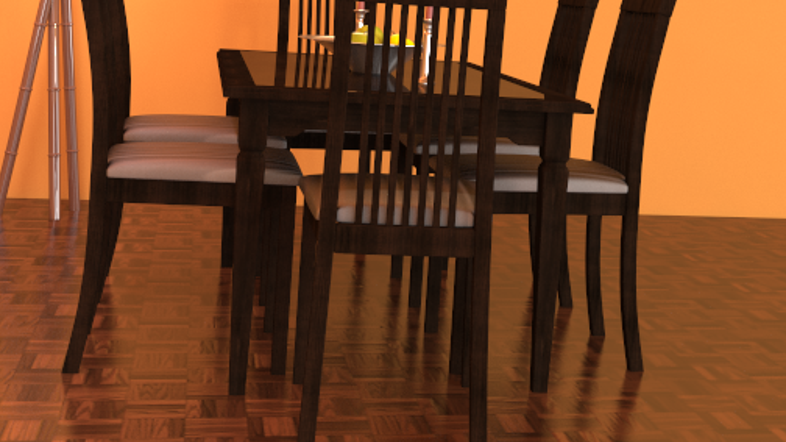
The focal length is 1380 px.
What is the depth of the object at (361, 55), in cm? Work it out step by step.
Edge pixels: (299, 50), (426, 56)
Actual span ≈ 28.9 cm
Span in the image = √((426 − 299)² + (56 − 50)²) = 127 px
Depth = focal length × actual span / span in the image = 1380 × 28.9 / 127 = 314.0 cm
